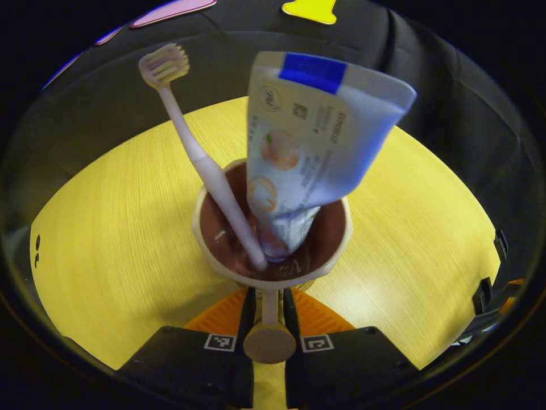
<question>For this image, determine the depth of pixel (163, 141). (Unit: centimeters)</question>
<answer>28.5 centimeters</answer>
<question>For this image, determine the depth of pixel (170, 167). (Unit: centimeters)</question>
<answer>24.5 centimeters</answer>
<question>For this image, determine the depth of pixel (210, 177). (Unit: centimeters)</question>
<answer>9.2 centimeters</answer>
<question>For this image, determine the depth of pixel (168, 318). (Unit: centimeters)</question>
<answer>13.0 centimeters</answer>
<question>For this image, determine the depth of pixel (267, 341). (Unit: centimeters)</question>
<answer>6.3 centimeters</answer>
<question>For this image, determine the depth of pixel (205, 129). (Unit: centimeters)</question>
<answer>30.1 centimeters</answer>
